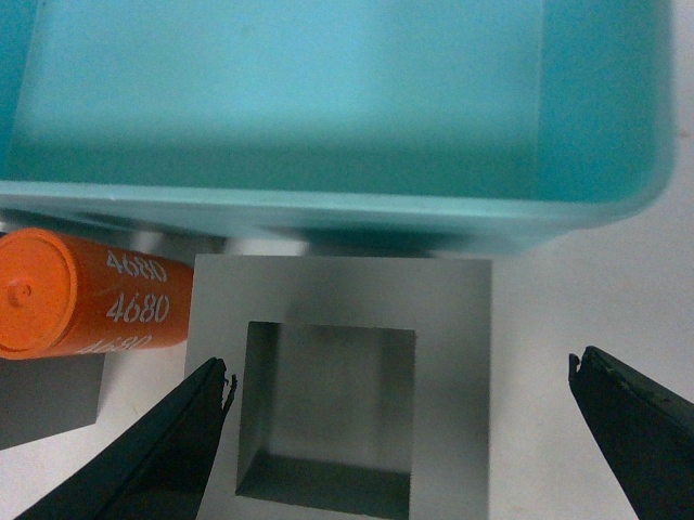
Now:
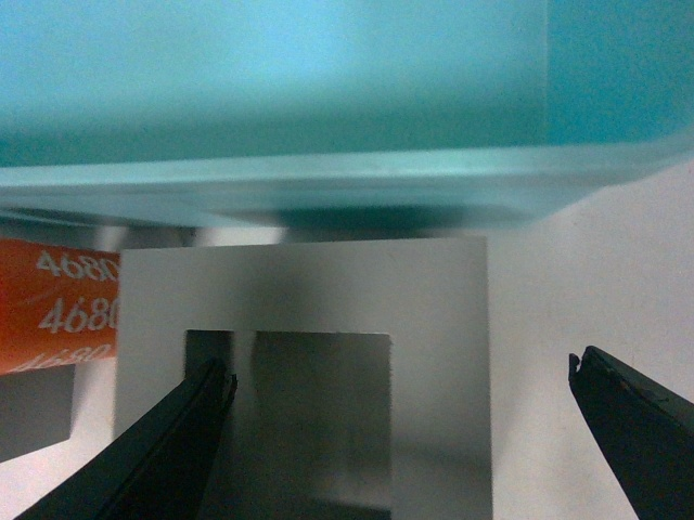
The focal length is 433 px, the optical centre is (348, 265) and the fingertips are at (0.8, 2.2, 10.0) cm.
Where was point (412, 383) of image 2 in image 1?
[432, 369]
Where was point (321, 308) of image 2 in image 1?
[362, 308]
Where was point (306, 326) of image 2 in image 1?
[349, 322]
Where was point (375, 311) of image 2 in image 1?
[405, 312]
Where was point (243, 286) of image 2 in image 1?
[297, 288]
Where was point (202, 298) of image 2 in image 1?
[262, 296]
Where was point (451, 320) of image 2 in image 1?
[463, 322]
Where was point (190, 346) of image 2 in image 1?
[250, 333]
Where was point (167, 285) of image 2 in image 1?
[232, 284]
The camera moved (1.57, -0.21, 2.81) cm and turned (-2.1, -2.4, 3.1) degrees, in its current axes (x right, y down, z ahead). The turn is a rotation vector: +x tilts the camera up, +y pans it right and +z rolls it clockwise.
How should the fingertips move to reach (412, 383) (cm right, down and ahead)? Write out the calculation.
Same point in image 1: (432, 369)
Lens distortion: small
Without the rotation = (432, 369) rotated by (2.1, 2.4, -3.1) degrees = (455, 348)
Shift in x = 455 − 412 = 43 px
Pixels from centre = 455 − 348 = 107 px
Depth = (focal length × move right − pixels from centre × move ahead) / shift = (433 × 1.57 − 107 × 2.81) / 43 = (679.81 − 300.67) / 43 = 379.14 / 43 = 8.8 cm
Right of the camera = (x − centre x) × depth / focal length = (412 − 348) × 8.8 / 433 = 1.3 cm
Down from the camera = (y − centre y) × depth / focal length = (383 − 265) × 8.8 / 433 = 2.4 cm
From the fingertips = (right, down, depth) − fingertips = (1.3, 2.4, 8.8) − (0.8, 2.2, 10.0) = (0.5, 0.2, -1.2) cm
Would closing now pinch that exact spot? yes
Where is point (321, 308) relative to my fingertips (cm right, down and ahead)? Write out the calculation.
Same point in image 1: (362, 308)
Lens distortion: small
Without the rotation = (362, 308) rotated by (2.1, 2.4, -3.1) degrees = (382, 291)
Shift in x = 382 − 321 = 61 px
Pixels from centre = 382 − 348 = 34 px
Depth = (focal length × move right − pixels from centre × move ahead) / shift = (433 × 1.57 − 34 × 2.81) / 61 = (679.81 − 95.54) / 61 = 584.27 / 61 = 9.6 cm
Right of the camera = (x − centre x) × depth / focal length = (321 − 348) × 9.6 / 433 = -0.6 cm
Down from the camera = (y − centre y) × depth / focal length = (308 − 265) × 9.6 / 433 = 1.0 cm
From the fingertips = (right, down, depth) − fingertips = (-0.6, 1.0, 9.6) − (0.8, 2.2, 10.0) = (-1.4, -1.2, -0.4) cm
Would closing now pinch that exact spot? maybe
